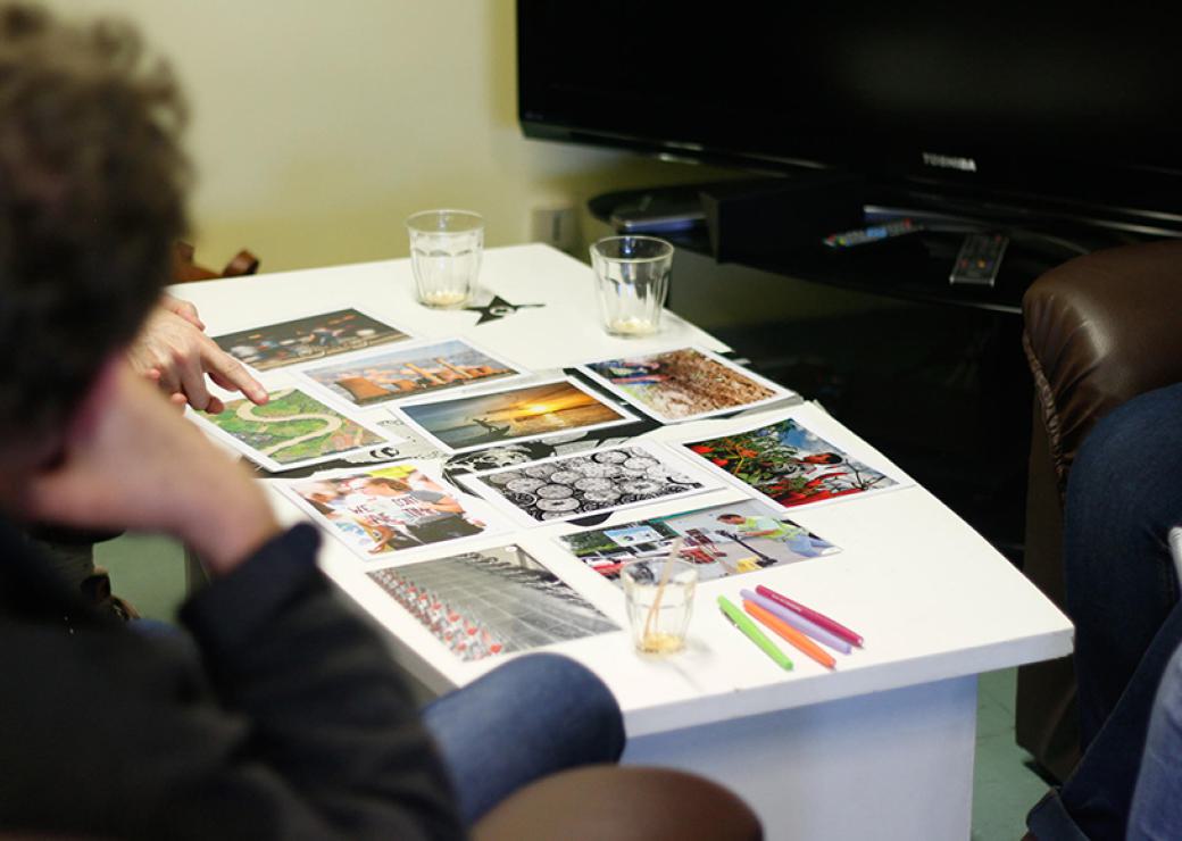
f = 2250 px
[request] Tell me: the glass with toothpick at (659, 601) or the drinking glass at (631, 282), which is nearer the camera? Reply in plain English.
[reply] It looks like the glass with toothpick is nearer.
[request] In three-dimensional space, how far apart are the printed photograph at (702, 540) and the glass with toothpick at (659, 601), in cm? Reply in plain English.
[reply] Straight line: 17 centimetres.
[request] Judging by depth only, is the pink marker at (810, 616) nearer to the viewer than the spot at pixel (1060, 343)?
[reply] yes
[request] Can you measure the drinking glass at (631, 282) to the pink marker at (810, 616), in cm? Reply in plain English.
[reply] Approximately 68 centimetres.
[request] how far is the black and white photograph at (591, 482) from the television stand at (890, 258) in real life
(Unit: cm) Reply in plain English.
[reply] The distance is about 110 centimetres.
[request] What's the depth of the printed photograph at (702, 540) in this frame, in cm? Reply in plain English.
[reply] Roughly 189 centimetres from the viewpoint.
